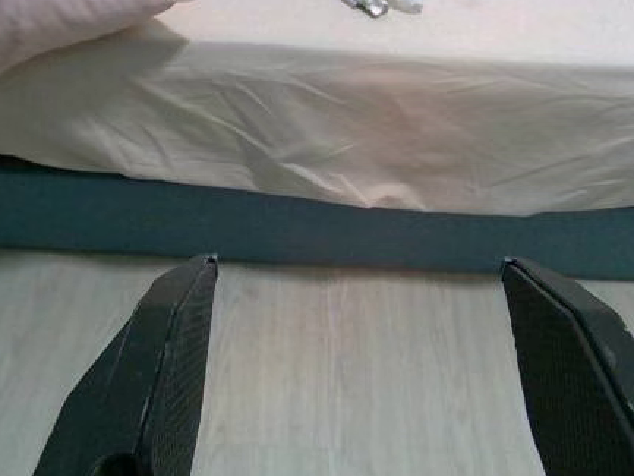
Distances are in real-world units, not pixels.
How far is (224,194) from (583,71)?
52.3 centimetres

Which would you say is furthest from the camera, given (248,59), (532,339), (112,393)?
(248,59)

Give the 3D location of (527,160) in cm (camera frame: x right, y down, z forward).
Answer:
(29.2, -10.8, 82.5)

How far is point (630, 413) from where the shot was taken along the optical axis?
0.072 meters

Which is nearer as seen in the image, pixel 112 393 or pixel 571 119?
pixel 112 393

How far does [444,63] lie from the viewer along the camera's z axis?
737 mm

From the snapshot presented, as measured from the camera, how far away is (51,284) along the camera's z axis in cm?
100.3

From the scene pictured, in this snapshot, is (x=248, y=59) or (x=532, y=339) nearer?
(x=532, y=339)

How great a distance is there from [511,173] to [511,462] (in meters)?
0.394

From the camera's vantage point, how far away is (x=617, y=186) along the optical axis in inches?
33.89

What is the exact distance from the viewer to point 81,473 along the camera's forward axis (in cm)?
6.5

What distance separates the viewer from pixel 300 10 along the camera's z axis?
2.525 ft

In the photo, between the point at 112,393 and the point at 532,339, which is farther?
the point at 532,339

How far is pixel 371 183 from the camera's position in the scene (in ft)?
2.814

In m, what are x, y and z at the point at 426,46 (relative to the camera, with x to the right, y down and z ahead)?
(0.139, -0.242, 0.741)

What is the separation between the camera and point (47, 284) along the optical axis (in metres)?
1.003

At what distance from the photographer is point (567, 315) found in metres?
0.089

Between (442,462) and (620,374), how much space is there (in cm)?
81.2

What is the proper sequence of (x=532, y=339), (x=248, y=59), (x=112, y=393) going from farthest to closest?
(x=248, y=59) → (x=532, y=339) → (x=112, y=393)

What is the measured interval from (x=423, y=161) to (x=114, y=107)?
42.3 cm

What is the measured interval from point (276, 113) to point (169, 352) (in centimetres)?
71.9

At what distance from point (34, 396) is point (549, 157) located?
31.86 inches

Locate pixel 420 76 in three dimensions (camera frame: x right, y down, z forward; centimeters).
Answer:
(13.1, -20.3, 74.2)
